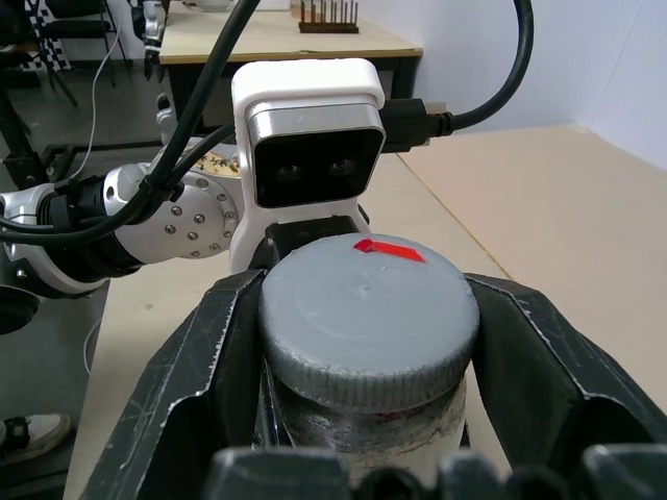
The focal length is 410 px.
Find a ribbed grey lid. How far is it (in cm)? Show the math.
Pixel: (369, 332)
Edge pixels: (261, 323), (477, 323)
Size in pixels = 477 − 261 = 216 px
Actual size ≈ 4.4 cm
Depth = focal length × actual size / size in pixels = 410 × 4.4 / 216 = 8.4 cm
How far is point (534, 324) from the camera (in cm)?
7.0
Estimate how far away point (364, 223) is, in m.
0.169
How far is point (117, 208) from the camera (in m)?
0.215
